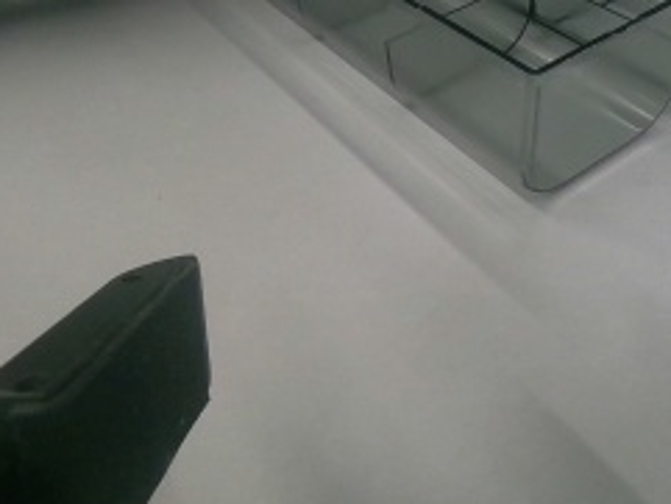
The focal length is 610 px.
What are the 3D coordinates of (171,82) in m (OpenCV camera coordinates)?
(-0.060, -0.063, 0.230)

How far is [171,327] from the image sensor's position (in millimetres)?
80

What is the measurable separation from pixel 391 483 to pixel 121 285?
0.069 metres

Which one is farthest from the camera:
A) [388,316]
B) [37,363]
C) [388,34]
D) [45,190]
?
[45,190]

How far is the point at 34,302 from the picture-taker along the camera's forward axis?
168mm

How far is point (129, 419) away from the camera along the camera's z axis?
0.072 m

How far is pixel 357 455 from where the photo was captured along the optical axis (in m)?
0.126

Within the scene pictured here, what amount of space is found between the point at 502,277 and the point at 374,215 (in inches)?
1.60

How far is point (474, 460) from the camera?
0.396ft

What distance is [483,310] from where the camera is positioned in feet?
0.471

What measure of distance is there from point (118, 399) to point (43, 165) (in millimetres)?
161

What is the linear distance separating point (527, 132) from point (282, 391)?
3.27 inches

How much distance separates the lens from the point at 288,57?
0.756 feet

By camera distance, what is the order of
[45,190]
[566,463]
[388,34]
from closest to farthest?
[566,463]
[388,34]
[45,190]

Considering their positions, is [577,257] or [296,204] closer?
[577,257]

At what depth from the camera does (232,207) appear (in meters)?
0.181

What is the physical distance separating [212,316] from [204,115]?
3.39 inches

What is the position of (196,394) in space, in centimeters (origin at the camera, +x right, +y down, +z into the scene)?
(-1.9, 2.0, 8.8)

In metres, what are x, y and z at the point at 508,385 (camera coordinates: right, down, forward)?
(0.038, 0.029, 0.130)

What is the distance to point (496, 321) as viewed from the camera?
0.141 meters

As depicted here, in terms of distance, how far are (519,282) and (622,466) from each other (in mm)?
49

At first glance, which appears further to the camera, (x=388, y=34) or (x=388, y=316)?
(x=388, y=34)

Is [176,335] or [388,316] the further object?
[388,316]
